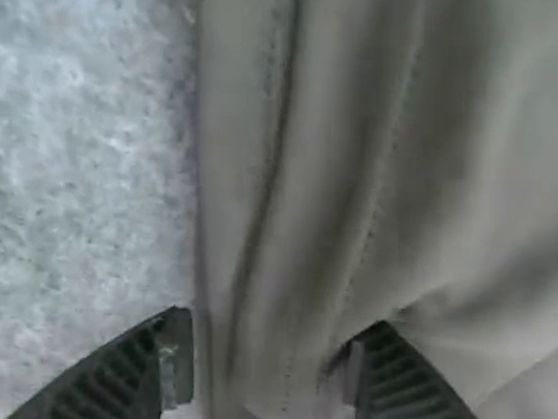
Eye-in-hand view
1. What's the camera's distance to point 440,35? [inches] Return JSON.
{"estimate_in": 4.1}
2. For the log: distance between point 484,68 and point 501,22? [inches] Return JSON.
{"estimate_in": 0.3}
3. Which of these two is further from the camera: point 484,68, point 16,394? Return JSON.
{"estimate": "point 16,394"}
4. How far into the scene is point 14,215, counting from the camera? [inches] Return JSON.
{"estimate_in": 4.6}
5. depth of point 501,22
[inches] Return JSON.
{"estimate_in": 4.1}
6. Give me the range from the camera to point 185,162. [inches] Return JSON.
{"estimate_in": 4.4}
